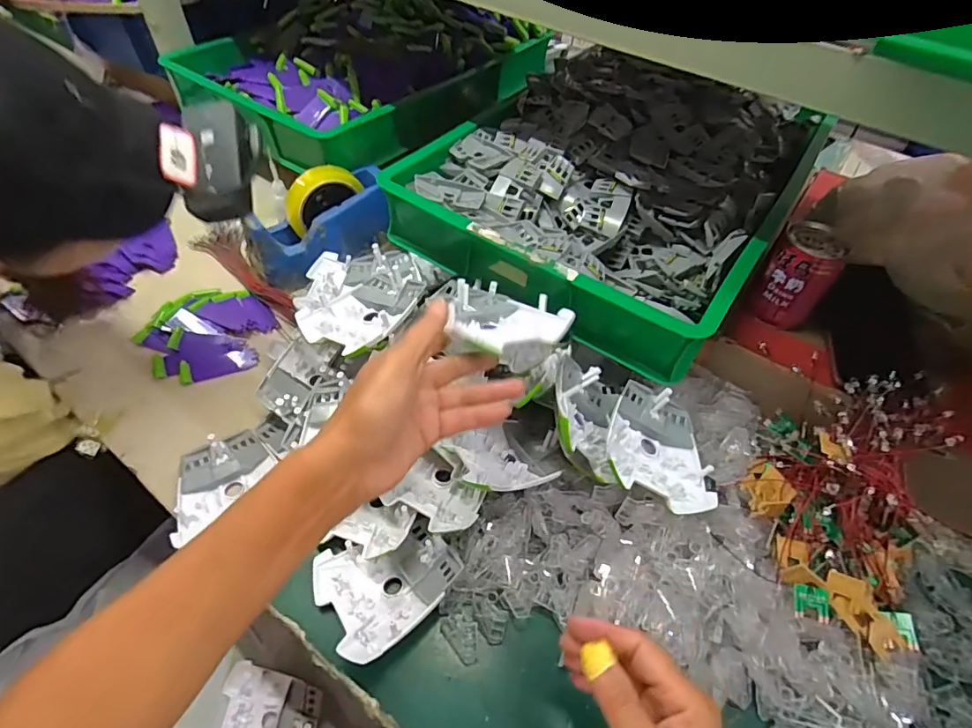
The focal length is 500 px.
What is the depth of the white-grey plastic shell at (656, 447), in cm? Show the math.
Opposite edges: (630, 380), (682, 515)
Actual span ≈ 12.6 cm
Span in pixels = √((682 - 630)² + (515 - 380)²) = 145 px
Distance = focal length · actual span / span in pixels = 500 · 12.6 / 145 = 43.4 cm
